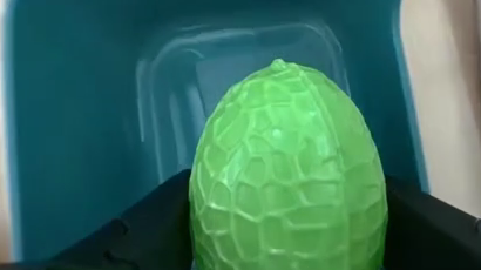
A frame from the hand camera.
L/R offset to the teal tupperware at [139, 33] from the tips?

Just about 5.2 centimeters left.

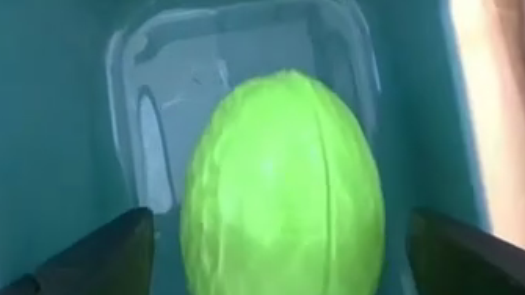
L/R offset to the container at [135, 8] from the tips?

Just about 4.1 centimeters left.

